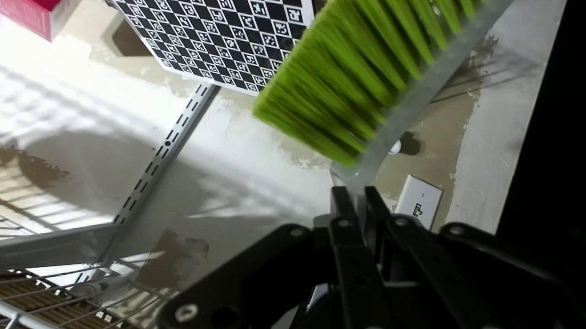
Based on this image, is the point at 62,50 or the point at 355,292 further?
the point at 62,50

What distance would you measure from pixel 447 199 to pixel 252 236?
0.35 meters

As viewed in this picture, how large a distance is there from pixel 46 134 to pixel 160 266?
11.58 inches

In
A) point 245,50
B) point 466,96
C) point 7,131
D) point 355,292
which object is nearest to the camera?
point 355,292

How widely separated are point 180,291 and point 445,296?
525 millimetres

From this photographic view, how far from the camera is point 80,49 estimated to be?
0.60 metres

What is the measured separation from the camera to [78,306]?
0.35 metres

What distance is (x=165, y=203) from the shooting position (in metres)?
0.56

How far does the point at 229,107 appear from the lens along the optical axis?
0.61 m

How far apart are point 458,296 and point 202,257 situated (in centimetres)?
51.6

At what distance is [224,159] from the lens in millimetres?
589

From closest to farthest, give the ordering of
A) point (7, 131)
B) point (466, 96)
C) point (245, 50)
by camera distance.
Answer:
point (245, 50) → point (7, 131) → point (466, 96)

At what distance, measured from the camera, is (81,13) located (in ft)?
2.03

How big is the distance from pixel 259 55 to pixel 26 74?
1.513ft

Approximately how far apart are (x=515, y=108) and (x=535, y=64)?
0.12 metres

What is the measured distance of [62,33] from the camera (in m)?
0.60

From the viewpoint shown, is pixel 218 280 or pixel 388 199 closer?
pixel 218 280

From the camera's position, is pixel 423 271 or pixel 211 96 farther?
pixel 211 96

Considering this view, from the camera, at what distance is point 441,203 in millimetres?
602

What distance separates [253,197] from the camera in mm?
579

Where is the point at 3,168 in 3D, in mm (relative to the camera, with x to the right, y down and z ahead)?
(-470, 2, 542)

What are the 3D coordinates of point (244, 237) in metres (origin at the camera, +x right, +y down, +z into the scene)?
(-0.085, 0.118, 0.561)

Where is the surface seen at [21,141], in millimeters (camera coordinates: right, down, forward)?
(-453, -42, 555)
